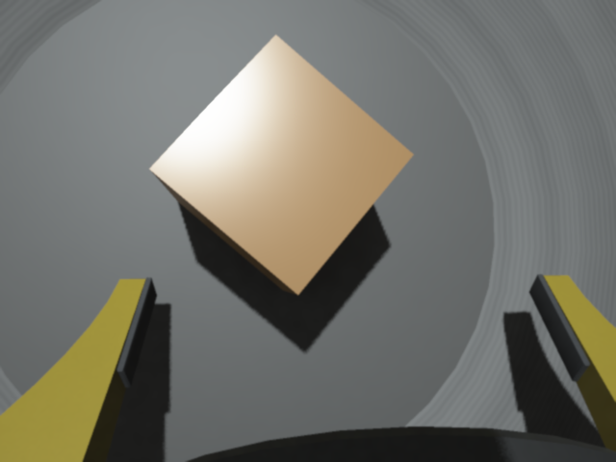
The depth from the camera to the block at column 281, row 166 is 88 mm.
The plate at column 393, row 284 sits 125 mm from the camera.
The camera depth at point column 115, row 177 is 119 mm.
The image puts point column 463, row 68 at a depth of 132 mm.
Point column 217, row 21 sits 126 mm from the camera.
